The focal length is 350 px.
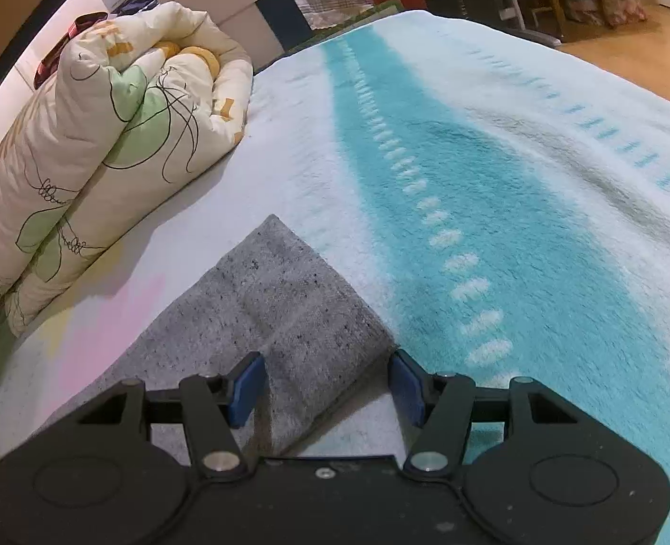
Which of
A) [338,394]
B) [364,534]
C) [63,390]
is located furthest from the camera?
[63,390]

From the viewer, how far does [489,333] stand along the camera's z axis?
0.134 metres

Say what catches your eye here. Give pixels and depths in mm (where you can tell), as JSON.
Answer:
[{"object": "pants", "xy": [270, 295], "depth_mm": 168}, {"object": "blanket", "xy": [460, 199], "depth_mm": 185}, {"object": "folded floral quilt", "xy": [103, 152], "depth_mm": 334}, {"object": "wooden floor", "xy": [626, 52]}]

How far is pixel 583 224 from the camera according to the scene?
0.136 metres

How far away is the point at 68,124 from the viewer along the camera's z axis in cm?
28.1

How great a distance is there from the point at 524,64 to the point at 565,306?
26.1 centimetres

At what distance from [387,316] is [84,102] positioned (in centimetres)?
36.7

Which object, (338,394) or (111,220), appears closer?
(338,394)

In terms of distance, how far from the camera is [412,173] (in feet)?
0.719

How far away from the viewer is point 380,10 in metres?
0.564

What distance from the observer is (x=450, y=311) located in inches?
5.87

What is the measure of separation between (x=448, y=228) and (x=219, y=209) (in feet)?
0.759

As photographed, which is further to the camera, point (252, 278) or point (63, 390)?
point (63, 390)

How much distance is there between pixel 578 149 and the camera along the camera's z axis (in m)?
0.164

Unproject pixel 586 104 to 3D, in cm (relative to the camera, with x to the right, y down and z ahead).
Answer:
(18.1, -12.1, 18.5)

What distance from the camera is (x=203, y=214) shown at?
1.119 feet

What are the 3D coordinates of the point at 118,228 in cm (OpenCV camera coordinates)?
(-29.2, -6.2, 41.3)

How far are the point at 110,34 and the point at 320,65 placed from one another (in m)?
0.320
